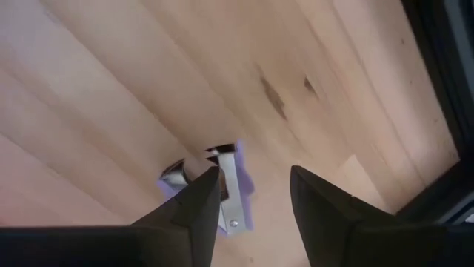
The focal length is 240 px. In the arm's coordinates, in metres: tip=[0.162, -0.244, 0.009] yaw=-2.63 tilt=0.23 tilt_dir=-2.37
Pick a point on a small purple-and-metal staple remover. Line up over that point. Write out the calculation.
Small purple-and-metal staple remover: pixel (226, 186)
Spot straight below the gripper: (245, 157)
Error right in the image ≈ -0.013 m
Error up in the image ≈ -0.007 m
Image right, in the arm's axes = (cos(yaw), sin(yaw)) = (cos(-2.63), sin(-2.63)) = (-0.872, -0.490)
Image up, in the arm's axes = (-sin(yaw), cos(yaw)) = (0.490, -0.872)
Move = error right * image right + error up * image up = -0.013 * (-0.872, -0.490) + (-0.007) * (0.490, -0.872) = (0.008, 0.012) m
New position = tip + move = (0.162, -0.244) + (0.008, 0.012) = (0.170, -0.232) m
Distance to move = sqrt(0.008^2 + 0.012^2) = 0.014 m
Lined up before moving (within 0.02 m)? 0.014 < 0.02, so yes
